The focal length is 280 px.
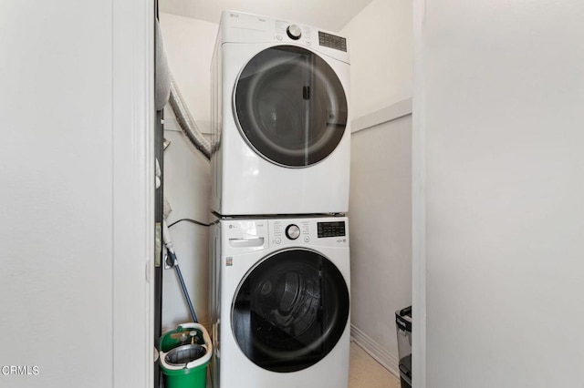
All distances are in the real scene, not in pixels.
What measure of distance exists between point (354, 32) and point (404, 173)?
3.96 feet

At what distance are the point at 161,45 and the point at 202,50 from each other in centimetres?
120

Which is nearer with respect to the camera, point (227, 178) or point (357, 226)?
point (227, 178)

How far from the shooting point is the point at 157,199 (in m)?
1.24

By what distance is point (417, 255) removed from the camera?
734 millimetres

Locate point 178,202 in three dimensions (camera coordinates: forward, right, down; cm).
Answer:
(196, -80, 6)

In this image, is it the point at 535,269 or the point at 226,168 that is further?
the point at 226,168

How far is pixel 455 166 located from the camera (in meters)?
0.62

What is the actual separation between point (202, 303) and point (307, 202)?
1.20 m

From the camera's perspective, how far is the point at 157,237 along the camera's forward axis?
1.08 metres

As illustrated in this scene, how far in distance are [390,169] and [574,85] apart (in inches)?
49.4

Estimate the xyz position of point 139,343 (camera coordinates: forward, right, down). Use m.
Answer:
(0.47, -0.26, 0.25)

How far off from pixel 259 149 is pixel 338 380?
1.17m

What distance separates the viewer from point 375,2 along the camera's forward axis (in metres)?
1.81

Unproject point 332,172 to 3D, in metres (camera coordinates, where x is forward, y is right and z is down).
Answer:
(1.40, 0.20, -0.11)

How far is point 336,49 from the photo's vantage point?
140 centimetres

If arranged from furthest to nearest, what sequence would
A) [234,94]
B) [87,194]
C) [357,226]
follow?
[357,226], [234,94], [87,194]

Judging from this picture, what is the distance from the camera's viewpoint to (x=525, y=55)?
0.48 meters

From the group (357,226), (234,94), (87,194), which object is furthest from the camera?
(357,226)

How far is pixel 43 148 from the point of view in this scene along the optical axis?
42cm

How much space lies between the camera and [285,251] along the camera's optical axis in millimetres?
1271

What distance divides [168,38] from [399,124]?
5.52 ft

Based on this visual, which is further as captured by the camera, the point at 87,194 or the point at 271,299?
the point at 271,299
